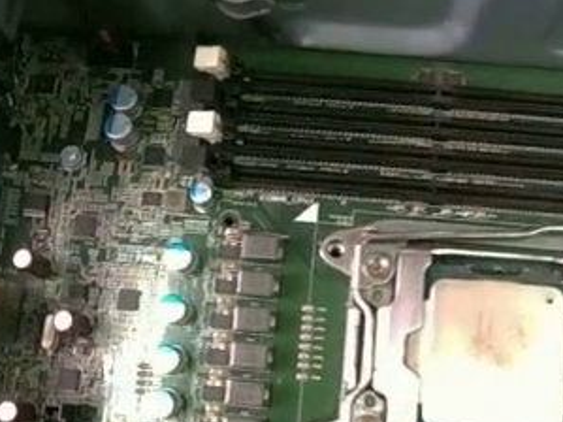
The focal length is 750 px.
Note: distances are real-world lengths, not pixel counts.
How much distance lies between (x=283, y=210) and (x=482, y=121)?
6.6 centimetres

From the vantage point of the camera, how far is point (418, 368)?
203 mm

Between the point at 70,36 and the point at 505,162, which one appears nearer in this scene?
the point at 505,162

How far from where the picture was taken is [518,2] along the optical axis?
0.20 m

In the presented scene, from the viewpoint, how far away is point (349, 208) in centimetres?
22.3

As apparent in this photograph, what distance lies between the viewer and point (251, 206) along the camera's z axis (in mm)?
225

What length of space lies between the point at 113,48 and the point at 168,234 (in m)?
0.06

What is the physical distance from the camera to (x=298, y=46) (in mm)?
238

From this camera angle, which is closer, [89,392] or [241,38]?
[89,392]

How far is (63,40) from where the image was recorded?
24.2 centimetres

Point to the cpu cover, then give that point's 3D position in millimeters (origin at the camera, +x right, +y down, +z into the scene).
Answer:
(381, 330), at (28, 34, 207)

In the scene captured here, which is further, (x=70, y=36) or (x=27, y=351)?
(x=70, y=36)

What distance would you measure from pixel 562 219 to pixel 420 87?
0.190 feet

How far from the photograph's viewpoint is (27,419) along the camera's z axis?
0.20 m

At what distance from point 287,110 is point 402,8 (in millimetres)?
45

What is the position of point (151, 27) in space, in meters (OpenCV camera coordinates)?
(-0.040, -0.056, 0.235)

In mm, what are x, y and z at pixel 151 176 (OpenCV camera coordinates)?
(-39, -10, 229)

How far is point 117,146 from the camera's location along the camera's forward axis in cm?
23.1
